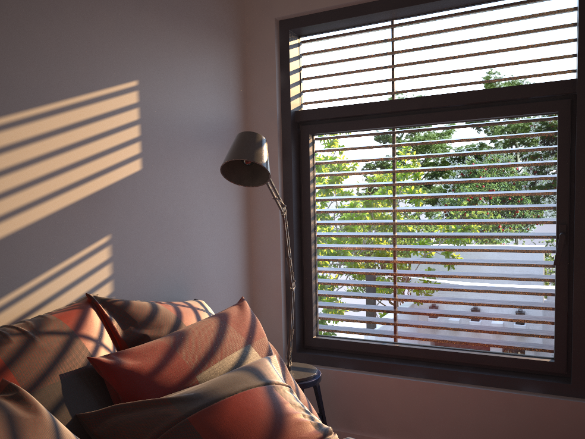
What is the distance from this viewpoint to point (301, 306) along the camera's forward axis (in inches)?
121

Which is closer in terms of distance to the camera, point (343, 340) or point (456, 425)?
point (456, 425)

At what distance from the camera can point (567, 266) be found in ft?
8.01

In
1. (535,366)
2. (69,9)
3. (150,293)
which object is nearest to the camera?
(69,9)

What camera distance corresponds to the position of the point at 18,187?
1.76 metres

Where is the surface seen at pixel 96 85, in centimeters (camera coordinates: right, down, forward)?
(-76, -51, 207)

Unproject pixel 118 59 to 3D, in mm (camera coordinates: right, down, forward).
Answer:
(-706, -647, 2173)

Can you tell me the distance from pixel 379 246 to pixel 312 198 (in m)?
0.48

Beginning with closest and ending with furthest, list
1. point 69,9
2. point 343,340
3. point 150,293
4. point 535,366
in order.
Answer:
point 69,9 → point 150,293 → point 535,366 → point 343,340

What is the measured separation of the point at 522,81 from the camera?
101 inches

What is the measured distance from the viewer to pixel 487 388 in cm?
252

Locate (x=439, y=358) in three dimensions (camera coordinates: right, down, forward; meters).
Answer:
(0.77, 0.73, 2.72)

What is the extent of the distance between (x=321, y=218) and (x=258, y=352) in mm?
1340

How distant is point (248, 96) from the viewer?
3.05 metres

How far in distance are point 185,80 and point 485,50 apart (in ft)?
4.82

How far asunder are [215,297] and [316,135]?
3.57 ft

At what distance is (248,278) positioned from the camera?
3038 millimetres

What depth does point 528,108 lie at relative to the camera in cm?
250

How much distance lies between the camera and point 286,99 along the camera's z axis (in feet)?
9.83

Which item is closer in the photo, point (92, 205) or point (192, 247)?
point (92, 205)

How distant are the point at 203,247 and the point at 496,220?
1.48 metres

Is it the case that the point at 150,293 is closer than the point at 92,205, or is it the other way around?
the point at 92,205

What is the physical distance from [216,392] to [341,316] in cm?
167
